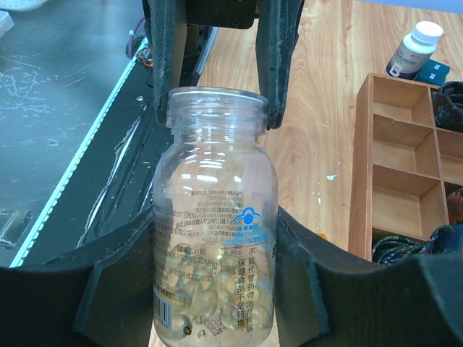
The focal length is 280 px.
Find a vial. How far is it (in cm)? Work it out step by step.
Pixel: (418, 45)
Opposite edges: (402, 41), (427, 60)
Apparent span = sqrt((427 - 402)^2 + (60 - 41)^2) = 31 px
True span ≈ 4.9 cm
Depth = focal length * true span / apparent span = 280 * 4.9 / 31 = 44.3 cm
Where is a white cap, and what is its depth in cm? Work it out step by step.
Pixel: (427, 32)
Opposite edges: (415, 26), (439, 38)
Apparent span = sqrt((439 - 415)^2 + (38 - 26)^2) = 27 px
True span ≈ 3.9 cm
Depth = focal length * true span / apparent span = 280 * 3.9 / 27 = 40.4 cm
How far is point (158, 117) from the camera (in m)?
0.109
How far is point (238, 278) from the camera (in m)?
0.094
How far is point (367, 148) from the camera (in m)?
0.355
